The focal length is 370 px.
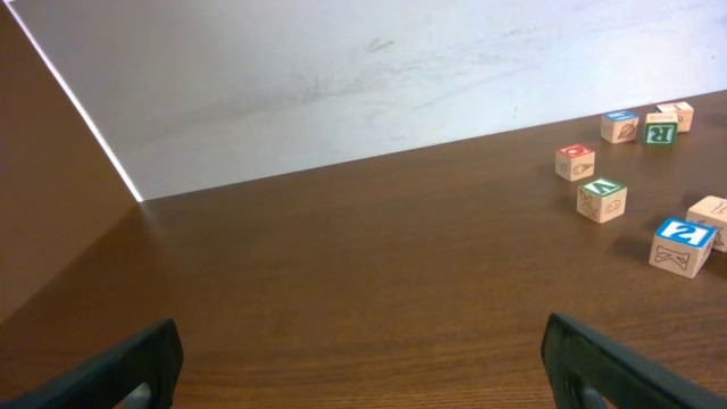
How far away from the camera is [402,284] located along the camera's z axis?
349mm

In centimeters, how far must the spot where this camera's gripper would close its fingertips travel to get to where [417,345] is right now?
21.0

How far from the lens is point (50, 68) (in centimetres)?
60.4

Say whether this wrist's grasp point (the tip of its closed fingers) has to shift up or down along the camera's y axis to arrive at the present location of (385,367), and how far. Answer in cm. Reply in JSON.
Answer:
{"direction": "down", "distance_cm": 8.9}

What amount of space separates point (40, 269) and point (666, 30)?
0.950 m

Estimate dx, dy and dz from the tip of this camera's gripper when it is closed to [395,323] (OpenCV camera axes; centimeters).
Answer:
(2.7, 6.6, 21.7)

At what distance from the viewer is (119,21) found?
1.836ft

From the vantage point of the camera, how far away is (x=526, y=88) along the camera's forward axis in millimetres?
559

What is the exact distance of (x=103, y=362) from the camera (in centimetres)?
6.9

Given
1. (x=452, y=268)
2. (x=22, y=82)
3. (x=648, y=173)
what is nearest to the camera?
(x=452, y=268)

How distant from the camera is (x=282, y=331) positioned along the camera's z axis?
0.336m

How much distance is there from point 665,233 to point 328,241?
0.320 meters

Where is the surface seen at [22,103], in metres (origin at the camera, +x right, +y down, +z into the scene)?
(-0.519, -0.154, 0.553)

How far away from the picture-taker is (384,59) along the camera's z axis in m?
0.555

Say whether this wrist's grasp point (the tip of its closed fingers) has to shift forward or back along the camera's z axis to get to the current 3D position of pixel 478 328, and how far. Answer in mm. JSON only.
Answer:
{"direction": "forward", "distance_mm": 191}

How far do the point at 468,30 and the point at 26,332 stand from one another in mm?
685

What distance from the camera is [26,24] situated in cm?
57.4

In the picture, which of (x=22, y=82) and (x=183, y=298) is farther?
(x=22, y=82)

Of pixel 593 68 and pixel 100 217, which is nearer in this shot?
pixel 593 68

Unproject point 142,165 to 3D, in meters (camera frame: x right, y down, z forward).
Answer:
(-0.419, -0.075, 0.690)

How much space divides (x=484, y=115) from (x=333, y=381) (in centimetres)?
46.6

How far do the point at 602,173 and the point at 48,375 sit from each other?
0.626m

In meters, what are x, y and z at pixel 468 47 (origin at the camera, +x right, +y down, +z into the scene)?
(0.151, -0.230, 0.535)

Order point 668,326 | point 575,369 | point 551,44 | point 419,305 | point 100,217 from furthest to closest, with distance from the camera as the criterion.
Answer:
point 100,217, point 551,44, point 419,305, point 668,326, point 575,369

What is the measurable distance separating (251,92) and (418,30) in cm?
28.0

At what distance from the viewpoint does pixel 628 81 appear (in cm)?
54.1

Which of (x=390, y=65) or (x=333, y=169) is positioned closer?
(x=390, y=65)
